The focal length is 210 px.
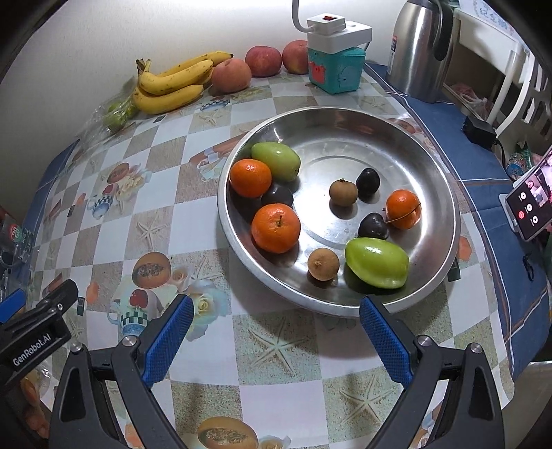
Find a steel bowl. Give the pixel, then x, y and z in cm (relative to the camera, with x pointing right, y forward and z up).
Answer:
(431, 166), at (17.5, 17.9, 7.9)

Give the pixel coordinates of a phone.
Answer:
(531, 203)

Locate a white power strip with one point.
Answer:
[339,31]

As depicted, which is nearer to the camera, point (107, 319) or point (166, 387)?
point (166, 387)

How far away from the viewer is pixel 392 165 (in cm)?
21.5

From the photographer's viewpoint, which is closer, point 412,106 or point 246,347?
point 246,347

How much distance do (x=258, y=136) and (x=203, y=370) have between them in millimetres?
239

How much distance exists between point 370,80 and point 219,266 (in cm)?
44.9

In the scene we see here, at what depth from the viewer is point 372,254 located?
0.14 metres

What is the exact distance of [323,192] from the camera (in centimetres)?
20.9

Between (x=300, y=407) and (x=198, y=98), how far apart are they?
19.03 inches

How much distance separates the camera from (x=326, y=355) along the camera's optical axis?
0.483ft

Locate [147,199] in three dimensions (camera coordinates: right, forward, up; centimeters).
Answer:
(-16.3, 23.3, 4.8)

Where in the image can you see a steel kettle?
[422,48]

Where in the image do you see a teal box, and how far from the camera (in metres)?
[336,72], 0.247 metres

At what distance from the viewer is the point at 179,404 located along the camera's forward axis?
0.13 metres

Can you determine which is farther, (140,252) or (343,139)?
(343,139)

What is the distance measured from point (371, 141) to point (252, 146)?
14.8cm

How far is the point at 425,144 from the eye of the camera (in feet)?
0.74

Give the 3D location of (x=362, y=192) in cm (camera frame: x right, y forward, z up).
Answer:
(8.8, 19.5, 4.5)

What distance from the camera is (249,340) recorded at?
0.16 metres

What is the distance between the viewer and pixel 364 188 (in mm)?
192
